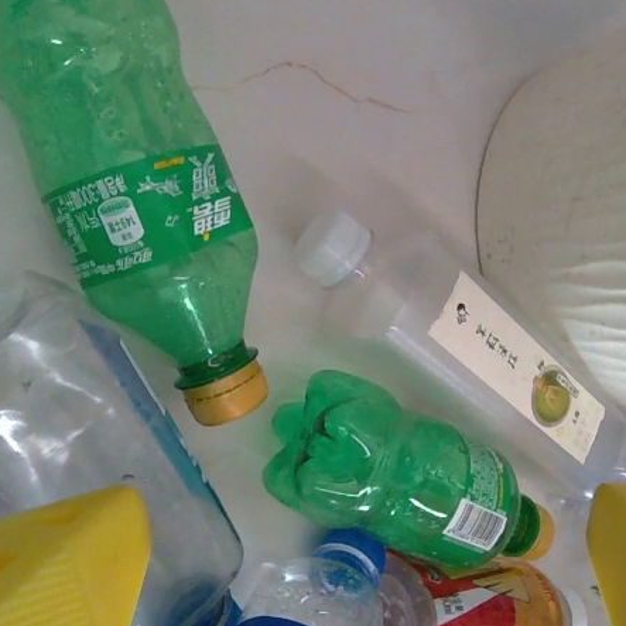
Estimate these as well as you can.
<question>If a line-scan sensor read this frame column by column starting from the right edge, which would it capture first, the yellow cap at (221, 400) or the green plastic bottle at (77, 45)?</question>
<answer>The yellow cap</answer>
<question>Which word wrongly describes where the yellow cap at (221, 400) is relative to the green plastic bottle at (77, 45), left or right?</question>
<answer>Left</answer>
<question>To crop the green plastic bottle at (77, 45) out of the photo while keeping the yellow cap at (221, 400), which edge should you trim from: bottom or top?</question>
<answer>Top</answer>
